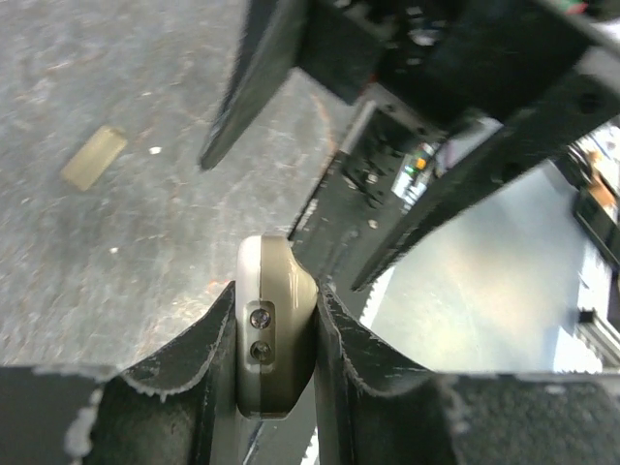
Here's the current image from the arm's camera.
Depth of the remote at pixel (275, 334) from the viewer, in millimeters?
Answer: Its depth is about 101 millimeters.
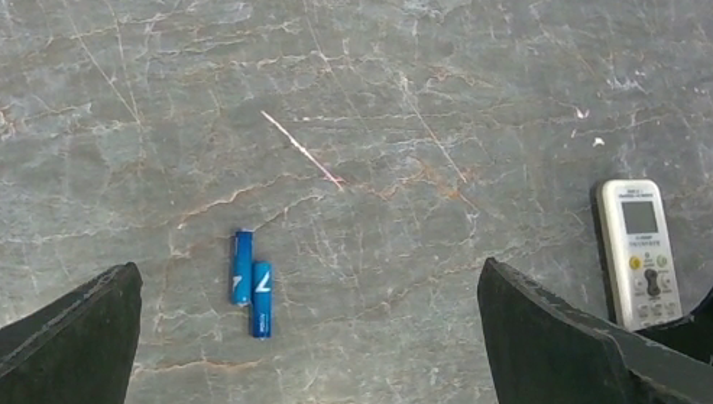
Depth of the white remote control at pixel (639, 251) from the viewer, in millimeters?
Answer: Its depth is about 441 millimeters.
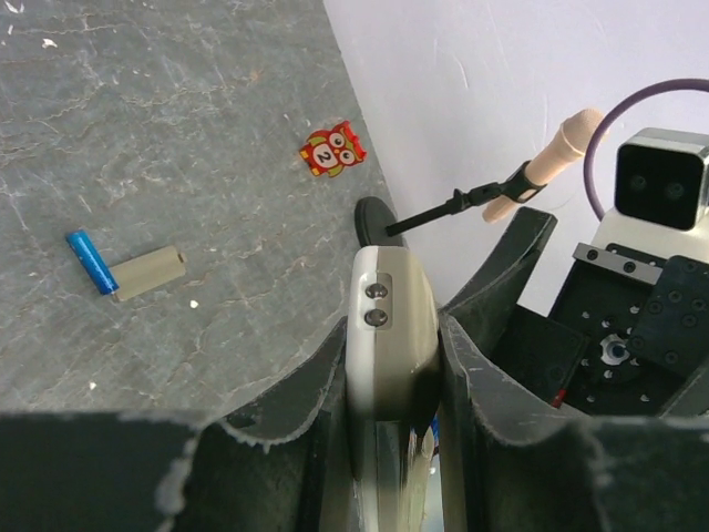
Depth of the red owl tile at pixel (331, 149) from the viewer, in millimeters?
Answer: Its depth is about 569 millimeters.
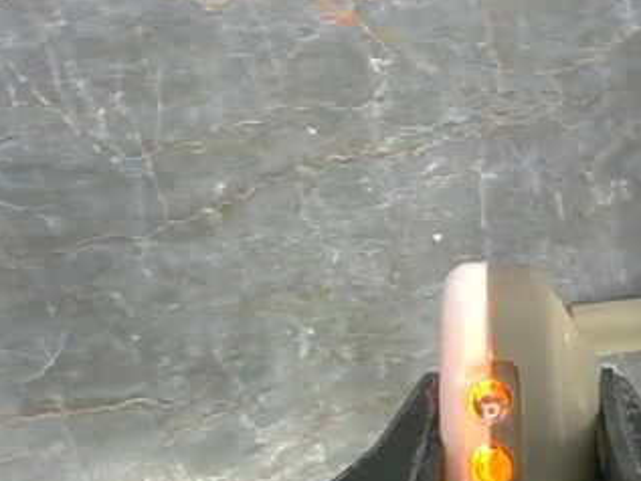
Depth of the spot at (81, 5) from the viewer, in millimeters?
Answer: Its depth is about 289 millimeters.
